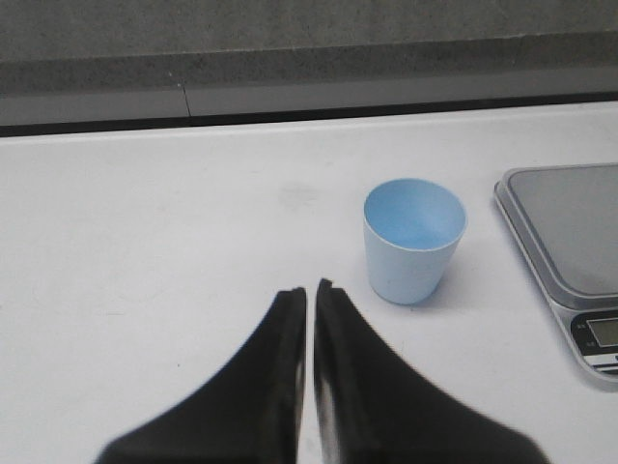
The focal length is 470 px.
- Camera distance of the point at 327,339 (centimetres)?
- It's roughly 9.6 centimetres from the lens.
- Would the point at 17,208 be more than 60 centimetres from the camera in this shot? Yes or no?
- No.
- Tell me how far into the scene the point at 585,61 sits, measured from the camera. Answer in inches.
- Close to 21.4 inches.
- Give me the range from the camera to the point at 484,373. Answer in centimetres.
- Maybe 34.4 centimetres.
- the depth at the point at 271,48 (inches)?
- Close to 19.9 inches.
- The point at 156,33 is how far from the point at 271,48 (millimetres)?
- I'd say 137 millimetres.
